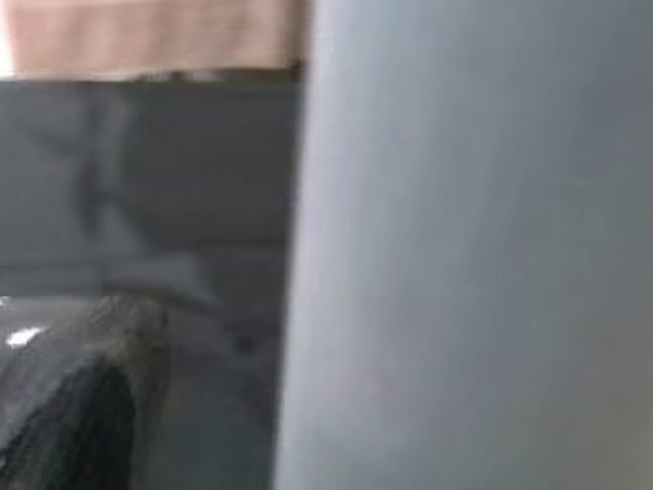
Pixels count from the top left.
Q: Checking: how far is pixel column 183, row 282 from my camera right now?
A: Depth: 0.314 metres.
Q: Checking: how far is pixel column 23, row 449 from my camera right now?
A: Depth: 0.064 metres.
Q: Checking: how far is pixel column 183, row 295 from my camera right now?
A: Depth: 0.307 metres.
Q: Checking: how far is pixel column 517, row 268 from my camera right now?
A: Depth: 0.050 metres.
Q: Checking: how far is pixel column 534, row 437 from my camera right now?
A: Depth: 0.056 metres.
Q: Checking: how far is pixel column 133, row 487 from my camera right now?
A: Depth: 0.077 metres.
